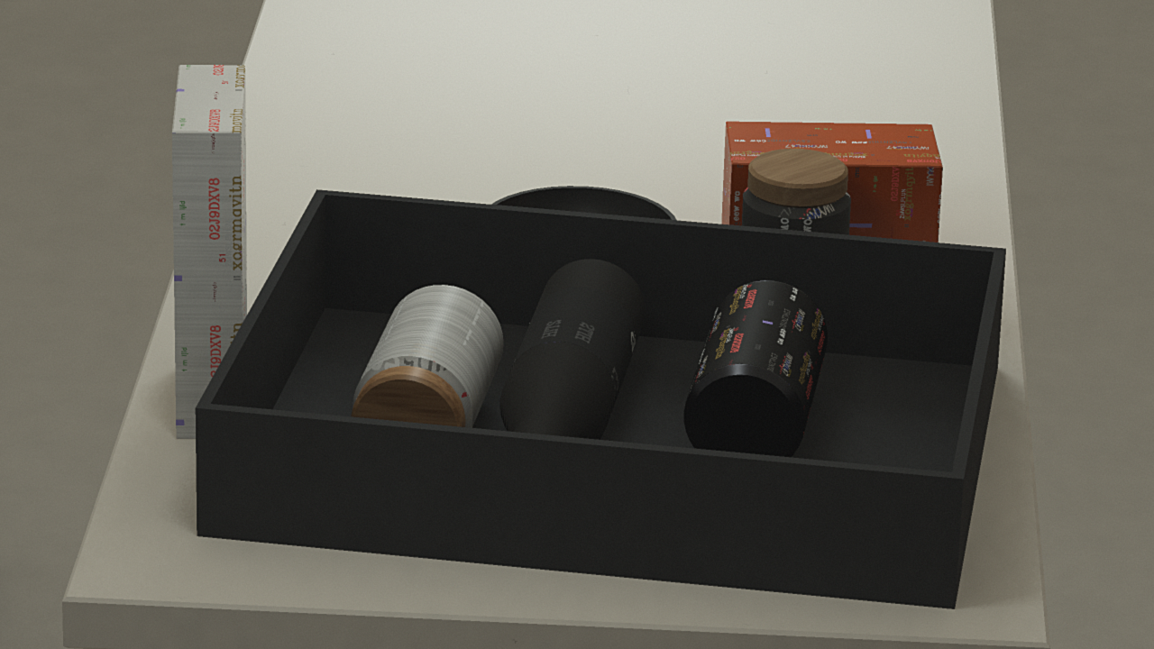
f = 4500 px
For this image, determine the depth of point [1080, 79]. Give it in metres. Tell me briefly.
About 5.30m from the camera.
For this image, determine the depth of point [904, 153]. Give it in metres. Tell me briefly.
About 2.68m from the camera.
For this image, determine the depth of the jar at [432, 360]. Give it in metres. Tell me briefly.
About 2.42m from the camera.
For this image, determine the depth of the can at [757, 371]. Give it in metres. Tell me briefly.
About 2.42m from the camera.
